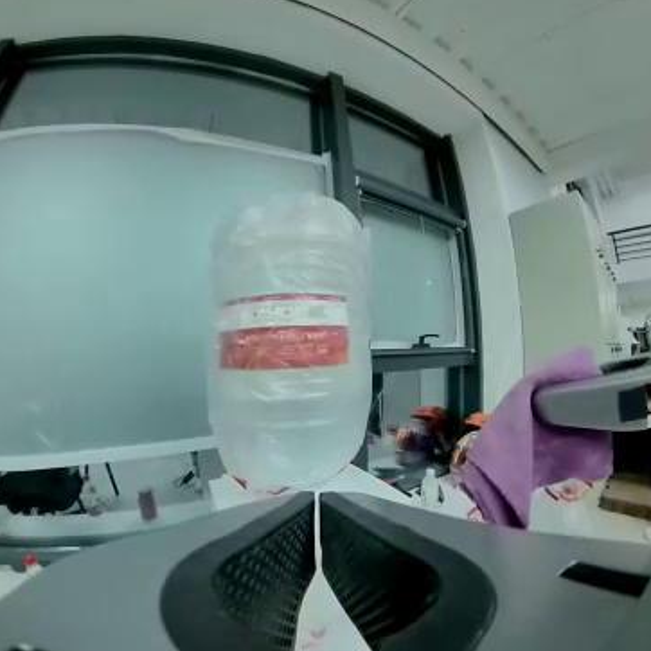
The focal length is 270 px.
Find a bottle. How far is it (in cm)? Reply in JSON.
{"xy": [292, 378], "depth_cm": 34.3}
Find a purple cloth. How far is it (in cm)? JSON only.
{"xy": [518, 454], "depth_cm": 15.2}
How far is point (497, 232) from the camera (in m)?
1.268
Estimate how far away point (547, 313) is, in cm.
107.4
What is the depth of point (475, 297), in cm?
141.2
